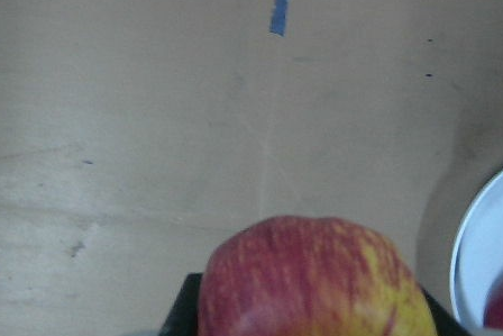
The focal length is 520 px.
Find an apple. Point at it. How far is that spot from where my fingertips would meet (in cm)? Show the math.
Where the fingertips would meet: pixel (299, 299), depth ≈ 16.0 cm
Apple: pixel (307, 296), depth ≈ 13.1 cm
Ahead = object depth - fingertip depth = 13.1 - 16.0 = -2.9 cm
Right of the fingertips ≈ 0.0 cm
Down from the fingertips ≈ -1.2 cm
Straight-line distance = √(ahead² + right² + down²) = √((-2.9)² + 0.0² + (-1.2)²) = 3.1 cm
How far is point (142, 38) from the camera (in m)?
0.35
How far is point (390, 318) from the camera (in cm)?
12.6
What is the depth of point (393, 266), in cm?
14.2
